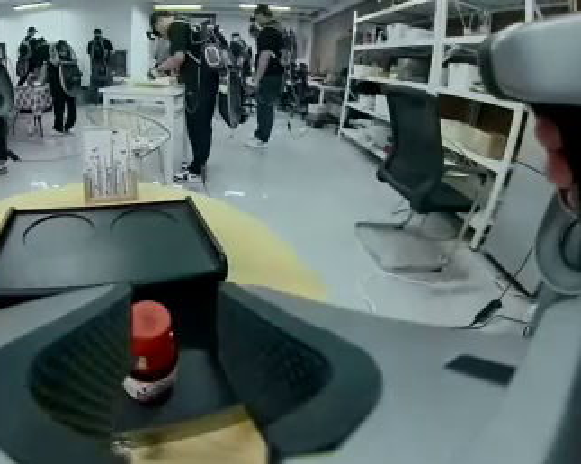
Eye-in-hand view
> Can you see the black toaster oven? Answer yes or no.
No.
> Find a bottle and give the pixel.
(148, 349)
